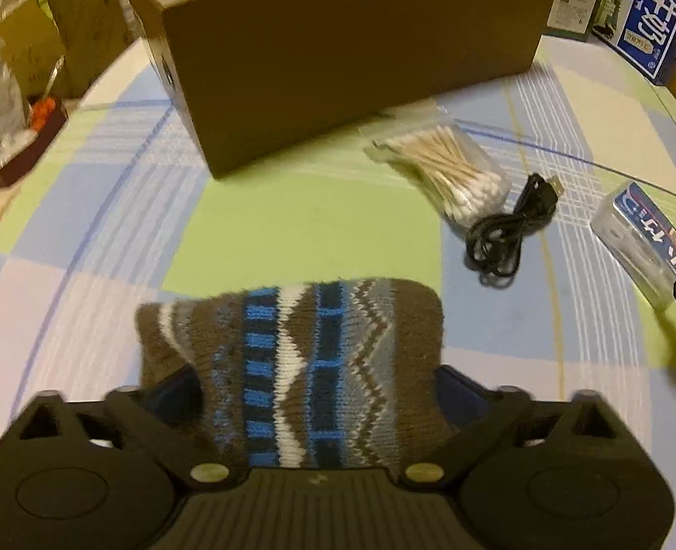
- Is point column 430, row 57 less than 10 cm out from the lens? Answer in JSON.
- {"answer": false}
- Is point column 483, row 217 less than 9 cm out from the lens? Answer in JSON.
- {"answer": false}
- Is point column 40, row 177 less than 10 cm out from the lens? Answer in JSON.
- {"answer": false}
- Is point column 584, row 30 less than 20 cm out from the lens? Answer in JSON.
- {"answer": false}
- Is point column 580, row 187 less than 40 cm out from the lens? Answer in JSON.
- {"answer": true}
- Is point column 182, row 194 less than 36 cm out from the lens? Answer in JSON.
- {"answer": true}
